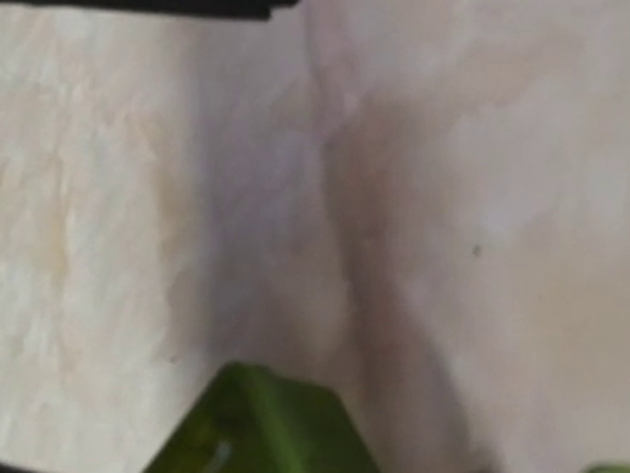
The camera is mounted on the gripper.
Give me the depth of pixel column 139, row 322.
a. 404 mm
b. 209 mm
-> b.
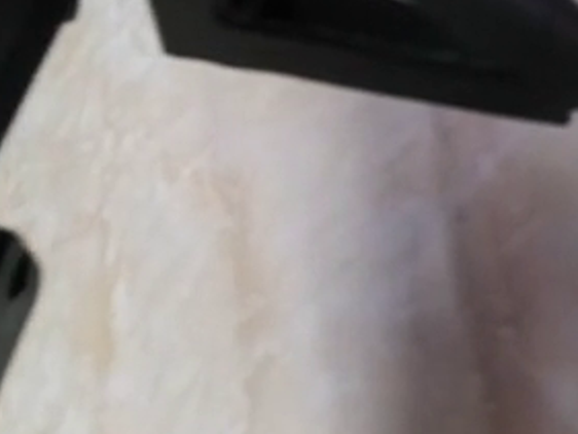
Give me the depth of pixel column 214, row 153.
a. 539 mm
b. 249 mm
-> b.
